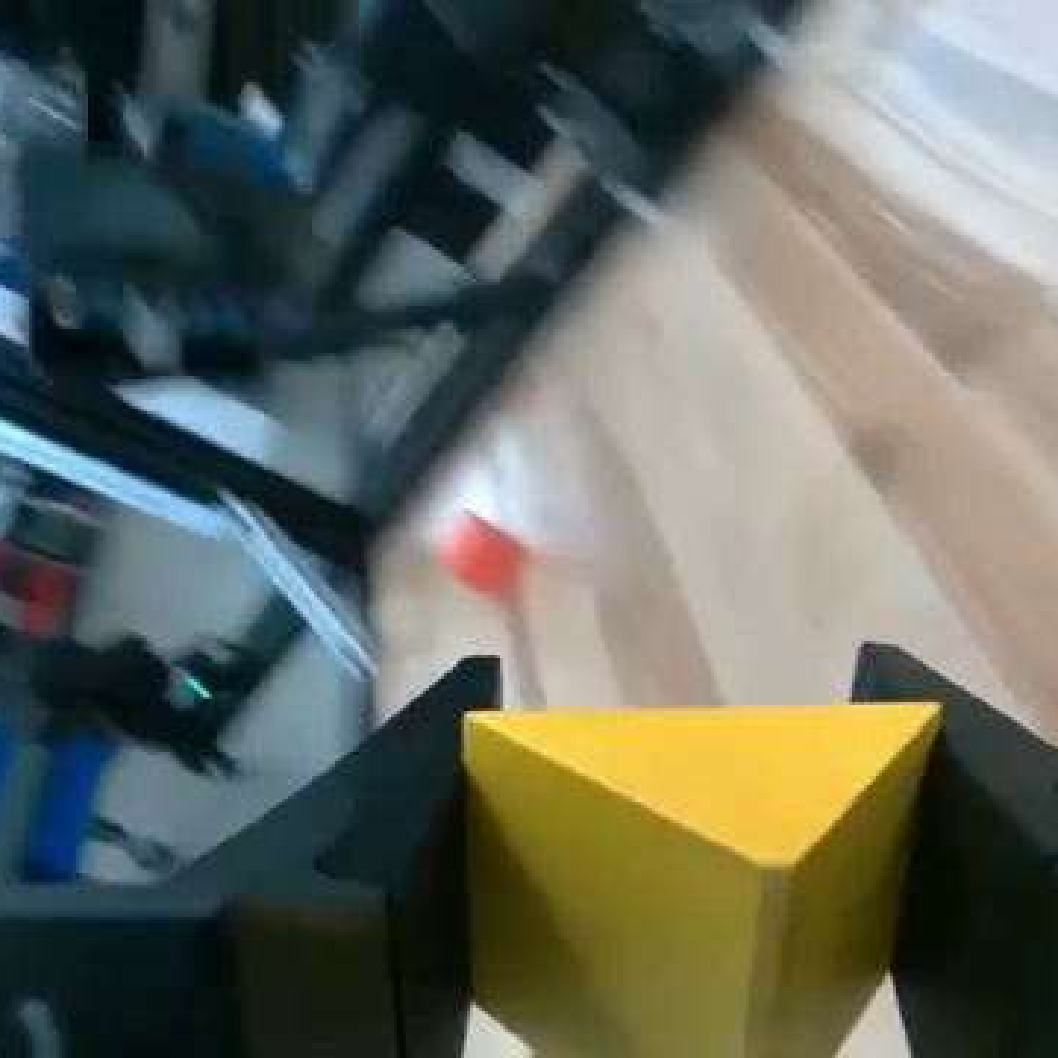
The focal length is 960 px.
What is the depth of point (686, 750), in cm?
7.9
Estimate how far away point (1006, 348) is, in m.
0.301
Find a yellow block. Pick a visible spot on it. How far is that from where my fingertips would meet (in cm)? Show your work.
Where the fingertips would meet: at (650, 697), depth ≈ 10.9 cm
Yellow block: at (686, 833), depth ≈ 6.9 cm
Ahead = object depth - fingertip depth = 6.9 - 10.9 = -4.0 cm
Right of the fingertips ≈ -0.1 cm
Down from the fingertips ≈ 0.3 cm
Total distance = sqrt(ahead^2 + right^2 + down^2) = sqrt((-4.0)^2 + (-0.1)^2 + 0.3^2) = 4.0 cm
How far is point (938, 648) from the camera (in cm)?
27.8
